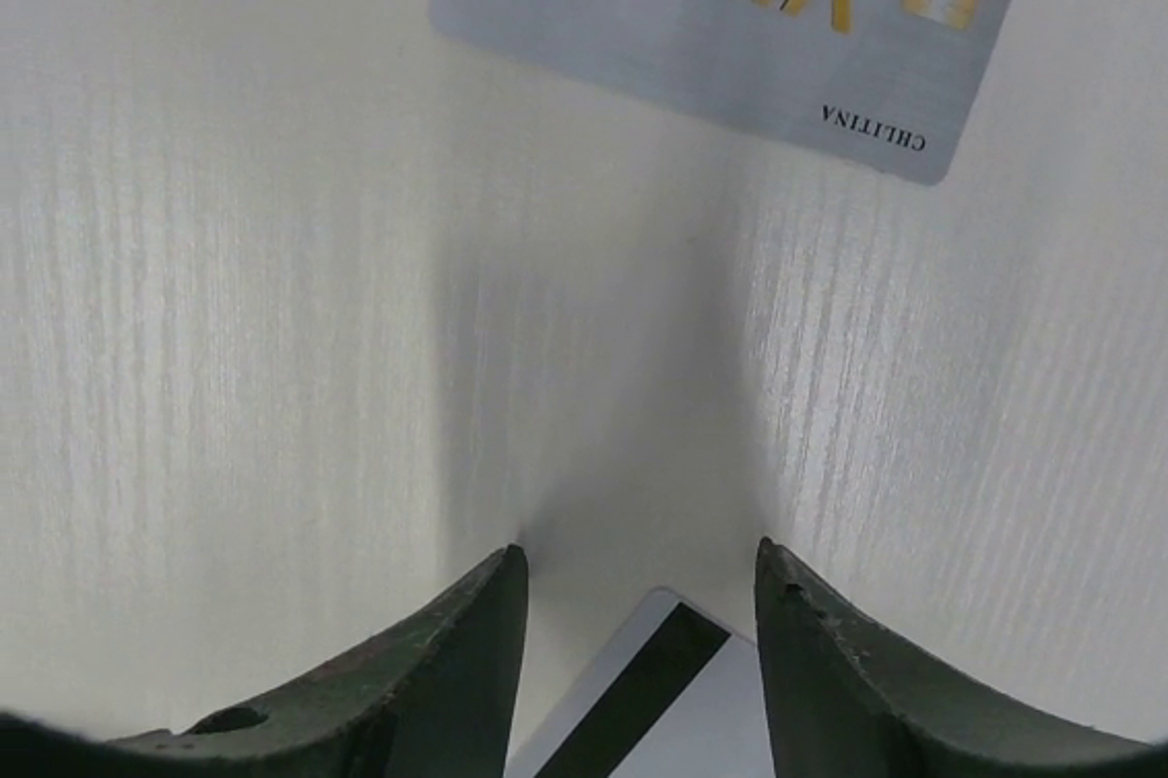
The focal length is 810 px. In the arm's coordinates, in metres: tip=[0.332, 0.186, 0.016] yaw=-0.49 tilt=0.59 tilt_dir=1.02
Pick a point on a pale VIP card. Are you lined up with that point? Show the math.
Pale VIP card: pixel (851, 54)
Spot straight below the gripper: (639, 557)
Gap right in the image ≈ 0.032 m
Gap up in the image ≈ 0.086 m
Image right, in the arm's axes = (cos(yaw), sin(yaw)) = (cos(-0.49), sin(-0.49)) = (0.882, -0.471)
Image up, in the arm's axes = (-sin(yaw), cos(yaw)) = (0.471, 0.882)
Move = gap right × image right + gap up × image up = 0.032 × (0.882, -0.471) + 0.086 × (0.471, 0.882) = (0.069, 0.061) m
Goal = tip + move = (0.332, 0.186) + (0.069, 0.061) = (0.401, 0.247) m
Distance to move = √(0.069² + 0.061²) = 0.092 m
Lined up (within 0.02 m)? 0.092 ≥ 0.02, so no
